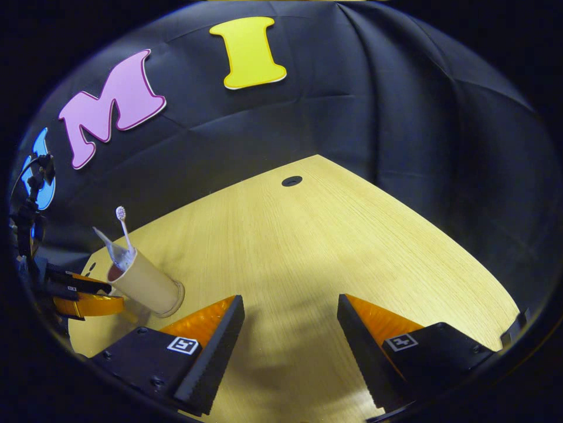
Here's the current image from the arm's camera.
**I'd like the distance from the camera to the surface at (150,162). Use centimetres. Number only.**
41.5

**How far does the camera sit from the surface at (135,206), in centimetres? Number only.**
48.2

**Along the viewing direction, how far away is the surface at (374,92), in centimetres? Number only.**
40.0

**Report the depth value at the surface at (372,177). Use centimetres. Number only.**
55.5

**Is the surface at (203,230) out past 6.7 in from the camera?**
yes

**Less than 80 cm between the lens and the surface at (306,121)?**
yes

